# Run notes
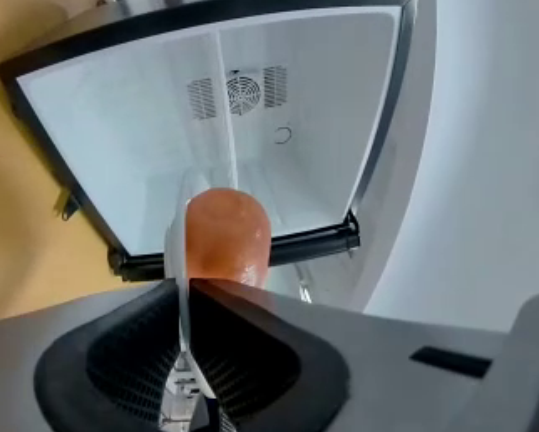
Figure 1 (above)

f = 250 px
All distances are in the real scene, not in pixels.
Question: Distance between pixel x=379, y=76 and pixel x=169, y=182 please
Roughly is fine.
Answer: 46 cm

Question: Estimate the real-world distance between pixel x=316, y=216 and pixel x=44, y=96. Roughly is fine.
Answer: 49 cm

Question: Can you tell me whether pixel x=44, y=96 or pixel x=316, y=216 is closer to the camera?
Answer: Pixel x=44, y=96

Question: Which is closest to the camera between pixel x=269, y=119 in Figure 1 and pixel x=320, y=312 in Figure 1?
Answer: Pixel x=320, y=312 in Figure 1

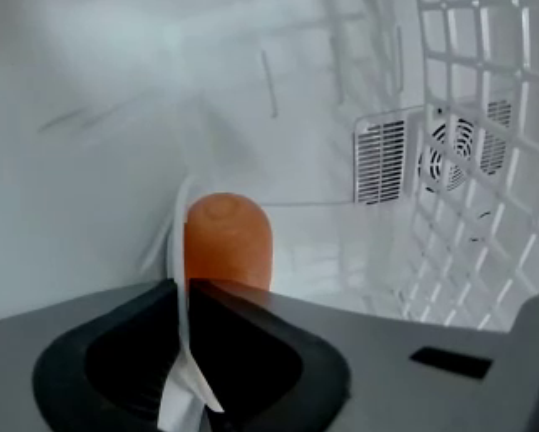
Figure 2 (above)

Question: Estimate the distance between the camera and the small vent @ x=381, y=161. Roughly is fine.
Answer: 26 cm

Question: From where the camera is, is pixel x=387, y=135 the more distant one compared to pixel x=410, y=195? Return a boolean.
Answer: False

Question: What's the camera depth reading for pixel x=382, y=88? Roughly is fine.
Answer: 21 cm

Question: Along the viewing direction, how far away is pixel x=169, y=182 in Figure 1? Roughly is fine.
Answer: 55 cm

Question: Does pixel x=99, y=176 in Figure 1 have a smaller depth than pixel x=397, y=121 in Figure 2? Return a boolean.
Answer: False

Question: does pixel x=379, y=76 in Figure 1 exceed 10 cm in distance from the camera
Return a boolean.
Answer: True

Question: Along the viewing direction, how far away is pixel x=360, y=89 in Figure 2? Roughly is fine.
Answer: 21 cm

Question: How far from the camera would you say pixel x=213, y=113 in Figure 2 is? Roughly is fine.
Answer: 20 cm

